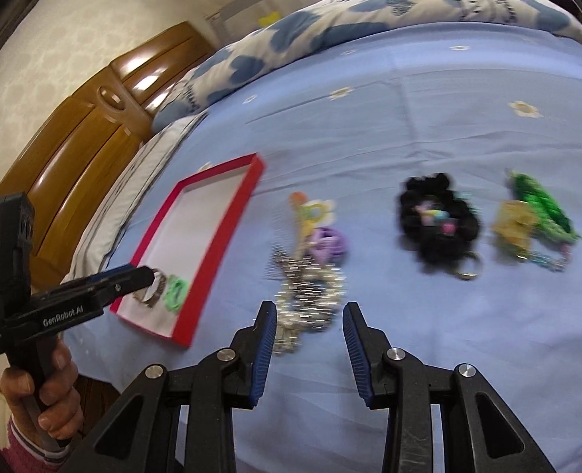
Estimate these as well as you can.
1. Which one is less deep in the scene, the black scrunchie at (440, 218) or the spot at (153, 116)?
The black scrunchie at (440, 218).
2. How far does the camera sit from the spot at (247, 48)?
71.2 centimeters.
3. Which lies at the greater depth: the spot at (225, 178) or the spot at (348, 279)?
The spot at (225, 178).
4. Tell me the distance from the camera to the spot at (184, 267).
31.3 centimeters.
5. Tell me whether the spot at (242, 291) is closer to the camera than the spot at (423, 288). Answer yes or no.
No.
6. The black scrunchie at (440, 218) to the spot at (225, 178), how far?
34.5 centimeters.
